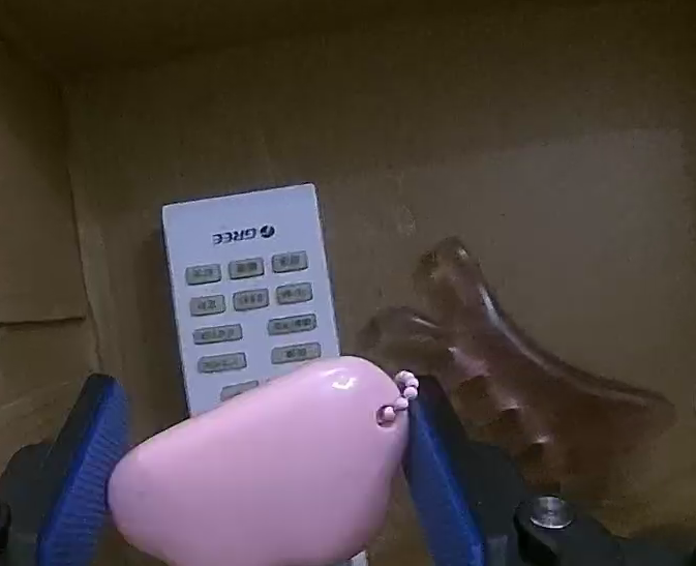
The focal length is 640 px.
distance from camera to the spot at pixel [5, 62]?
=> 5.7 inches
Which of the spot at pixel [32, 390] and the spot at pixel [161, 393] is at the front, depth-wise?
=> the spot at pixel [32, 390]
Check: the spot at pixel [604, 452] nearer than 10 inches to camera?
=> yep
